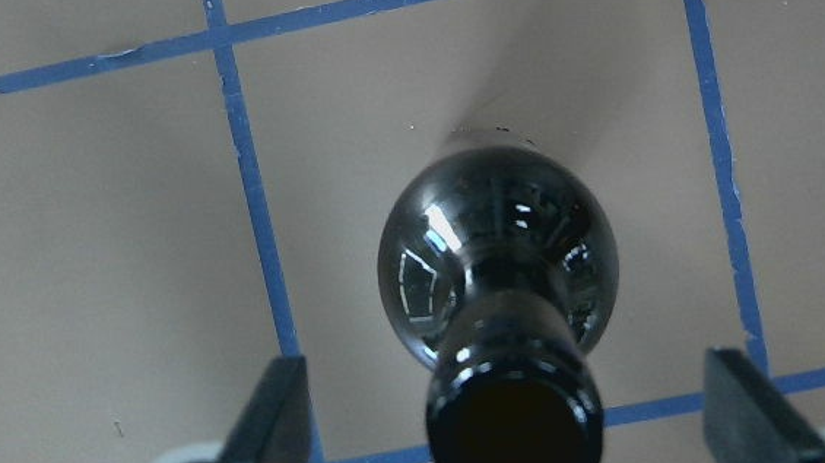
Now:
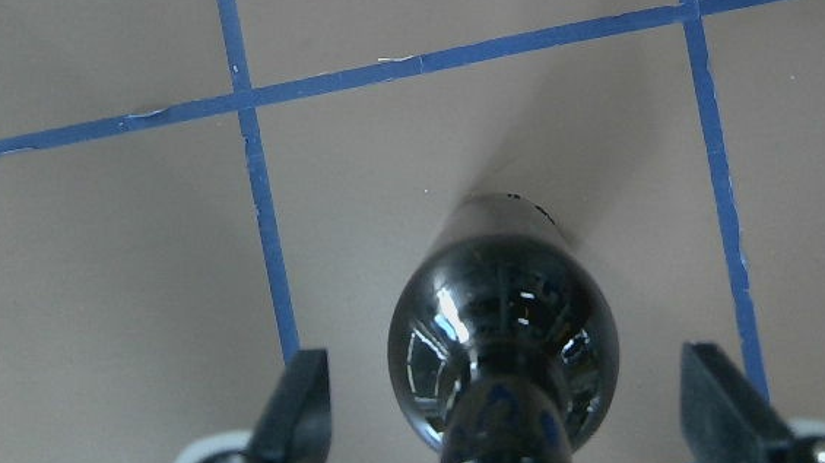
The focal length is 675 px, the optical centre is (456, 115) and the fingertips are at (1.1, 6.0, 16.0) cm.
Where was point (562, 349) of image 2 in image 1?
[563, 258]
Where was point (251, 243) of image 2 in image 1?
[233, 185]
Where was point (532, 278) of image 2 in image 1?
[527, 189]
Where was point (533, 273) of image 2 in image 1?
[529, 185]
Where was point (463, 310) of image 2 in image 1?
[454, 221]
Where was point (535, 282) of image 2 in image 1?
[531, 193]
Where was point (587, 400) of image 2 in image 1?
[585, 316]
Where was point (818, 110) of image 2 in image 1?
[811, 36]
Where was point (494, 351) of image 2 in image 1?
[490, 255]
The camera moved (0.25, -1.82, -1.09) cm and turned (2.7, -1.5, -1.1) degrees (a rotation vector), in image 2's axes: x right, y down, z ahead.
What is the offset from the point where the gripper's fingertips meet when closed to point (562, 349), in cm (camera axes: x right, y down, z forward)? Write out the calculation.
Same point in image 1: (563, 258)
Lens distortion: small
Corrected for the turn = (563, 258) rotated by (-2.7, 1.5, 1.1) degrees = (579, 295)
Disparity in y = 295 - 349 = -54 px
Pixels from centre = 295 - 115 = 180 px
Depth = (focal length * move down - pixels from centre * move ahead) / disparity = (675 * (-1.82) - 180 * (-1.09)) / (-54) = (-1228.5 - (-196.2)) / (-54) = -1032.3 / (-54) = 19.1 cm
Right of the camera = (x - centre x) * depth / focal length = (562 - 456) * 19.1 / 675 = 3.0 cm
Down from the camera = (y - centre y) * depth / focal length = (349 - 115) * 19.1 / 675 = 6.6 cm
Offset = (right, down, depth) - fingertips = (3.0, 6.6, 19.1) - (1.1, 6.0, 16.0) = (1.9, 0.6, 3.1) cm
If I closed now, would that point be between the fingertips? no
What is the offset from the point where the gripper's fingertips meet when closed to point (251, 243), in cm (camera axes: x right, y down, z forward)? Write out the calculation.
Same point in image 1: (233, 185)
Lens distortion: small
Corrected for the turn = (233, 185) rotated by (-2.7, 1.5, 1.1) degrees = (250, 212)
Disparity in y = 212 - 243 = -31 px
Pixels from centre = 212 - 115 = 97 px
Depth = (focal length * move down - pixels from centre * move ahead) / disparity = (675 * (-1.82) - 97 * (-1.09)) / (-31) = (-1228.5 - (-105.73)) / (-31) = -1122.77 / (-31) = 36.2 cm
Right of the camera = (x - centre x) * depth / focal length = (251 - 456) * 36.2 / 675 = -11.0 cm
Down from the camera = (y - centre y) * depth / focal length = (243 - 115) * 36.2 / 675 = 6.9 cm
Offset = (right, down, depth) - fingertips = (-11.0, 6.9, 36.2) - (1.1, 6.0, 16.0) = (-12.1, 0.9, 20.2) cm
If I closed now, would that point be between the fingertips? no
